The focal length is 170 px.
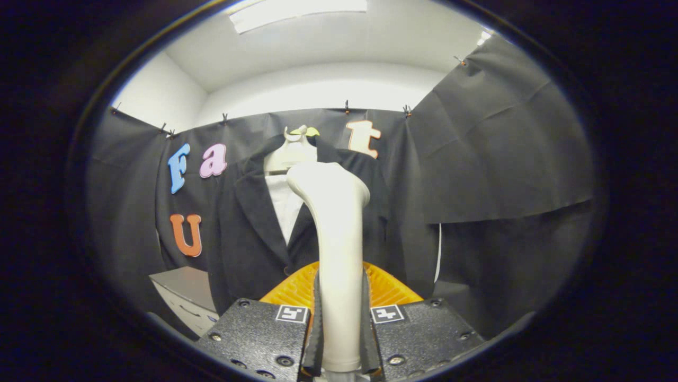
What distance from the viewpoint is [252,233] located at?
305 mm

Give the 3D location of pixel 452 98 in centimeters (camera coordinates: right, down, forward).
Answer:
(48.8, -48.1, 52.7)

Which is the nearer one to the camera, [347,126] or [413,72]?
[347,126]

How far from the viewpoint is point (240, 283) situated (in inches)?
10.61

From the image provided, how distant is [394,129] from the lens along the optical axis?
0.937 metres

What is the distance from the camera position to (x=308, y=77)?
3.696ft

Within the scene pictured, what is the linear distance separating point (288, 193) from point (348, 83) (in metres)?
1.247

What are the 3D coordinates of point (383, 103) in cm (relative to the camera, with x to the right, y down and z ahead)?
(27.4, -71.3, 101.1)

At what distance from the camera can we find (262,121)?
865 mm

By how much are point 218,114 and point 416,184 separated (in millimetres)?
1644

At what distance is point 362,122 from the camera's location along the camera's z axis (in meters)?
0.909

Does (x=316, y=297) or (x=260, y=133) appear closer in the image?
(x=316, y=297)

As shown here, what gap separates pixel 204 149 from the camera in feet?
2.619

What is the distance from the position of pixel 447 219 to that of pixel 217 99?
7.141 feet

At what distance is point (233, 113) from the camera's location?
977 mm

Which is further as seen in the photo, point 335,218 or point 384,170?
point 384,170

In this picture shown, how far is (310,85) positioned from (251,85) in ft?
2.172
